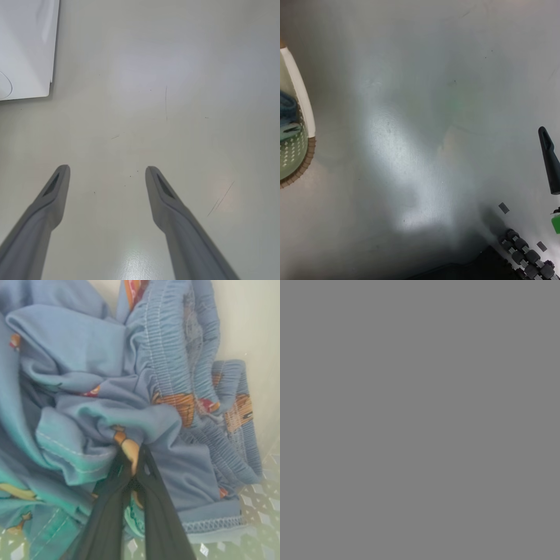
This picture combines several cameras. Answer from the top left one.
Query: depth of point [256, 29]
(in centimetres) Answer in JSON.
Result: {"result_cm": 45.7}
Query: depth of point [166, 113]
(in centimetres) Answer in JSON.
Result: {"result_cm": 35.1}
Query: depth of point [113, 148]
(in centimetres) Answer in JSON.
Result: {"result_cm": 31.5}
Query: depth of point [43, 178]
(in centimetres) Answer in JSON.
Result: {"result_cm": 28.3}
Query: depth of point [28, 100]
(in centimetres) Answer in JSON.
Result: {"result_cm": 33.7}
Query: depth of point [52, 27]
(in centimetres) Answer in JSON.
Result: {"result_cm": 36.2}
